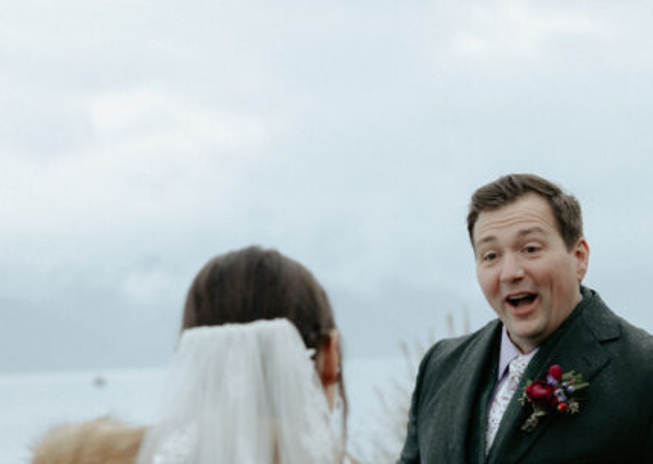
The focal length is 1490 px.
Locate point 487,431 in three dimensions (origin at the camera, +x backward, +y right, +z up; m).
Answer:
(-4.26, 0.46, -0.58)

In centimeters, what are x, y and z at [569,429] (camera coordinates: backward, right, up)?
(-402, 66, -54)

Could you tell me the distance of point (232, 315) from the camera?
2907 millimetres

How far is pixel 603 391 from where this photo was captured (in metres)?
4.04

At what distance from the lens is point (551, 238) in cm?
421

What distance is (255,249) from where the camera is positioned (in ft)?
9.84

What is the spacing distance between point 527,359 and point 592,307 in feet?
0.81

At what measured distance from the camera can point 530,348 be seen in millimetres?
4328

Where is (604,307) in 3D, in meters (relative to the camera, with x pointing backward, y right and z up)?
(-4.34, 0.82, -0.22)

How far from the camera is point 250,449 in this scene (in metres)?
2.83

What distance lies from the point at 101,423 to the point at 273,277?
438 millimetres

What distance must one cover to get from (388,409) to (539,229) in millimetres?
8141

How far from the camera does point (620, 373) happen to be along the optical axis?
405 centimetres

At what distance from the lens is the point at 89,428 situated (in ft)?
9.50

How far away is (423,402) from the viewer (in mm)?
4618
